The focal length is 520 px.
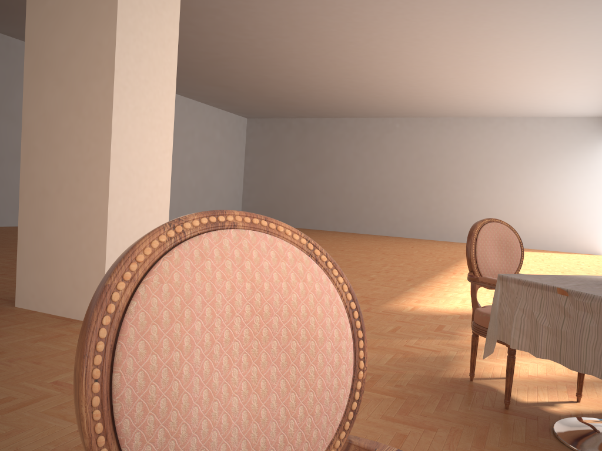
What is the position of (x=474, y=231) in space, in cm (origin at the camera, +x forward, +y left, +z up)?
(297, -99, 0)

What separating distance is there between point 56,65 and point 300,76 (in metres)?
9.47

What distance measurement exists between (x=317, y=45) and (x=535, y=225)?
31.3ft

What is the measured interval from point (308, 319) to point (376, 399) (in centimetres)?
206

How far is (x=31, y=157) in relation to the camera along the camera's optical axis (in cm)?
389

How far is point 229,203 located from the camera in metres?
19.3

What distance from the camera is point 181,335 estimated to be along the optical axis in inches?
23.3

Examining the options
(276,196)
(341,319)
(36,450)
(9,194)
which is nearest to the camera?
(341,319)

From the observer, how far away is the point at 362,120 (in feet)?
59.1

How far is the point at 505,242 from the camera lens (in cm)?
302

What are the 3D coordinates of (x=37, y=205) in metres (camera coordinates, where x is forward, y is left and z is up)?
(3.87, 1.96, 0.19)

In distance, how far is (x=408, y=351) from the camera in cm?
349

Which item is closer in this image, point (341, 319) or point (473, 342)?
point (341, 319)

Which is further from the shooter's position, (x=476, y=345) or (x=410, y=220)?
(x=410, y=220)

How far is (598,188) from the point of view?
15.1 m

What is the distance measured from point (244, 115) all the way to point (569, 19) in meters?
12.9

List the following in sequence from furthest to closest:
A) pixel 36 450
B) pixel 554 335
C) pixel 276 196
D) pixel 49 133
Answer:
pixel 276 196
pixel 49 133
pixel 554 335
pixel 36 450

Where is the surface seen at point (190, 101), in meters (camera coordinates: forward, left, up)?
(16.65, 3.52, 4.15)

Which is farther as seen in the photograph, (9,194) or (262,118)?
(262,118)

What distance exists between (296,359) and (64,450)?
1595 mm

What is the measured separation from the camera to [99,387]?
55 cm

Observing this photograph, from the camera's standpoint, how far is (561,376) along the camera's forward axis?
317 centimetres

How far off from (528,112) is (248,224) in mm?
16314
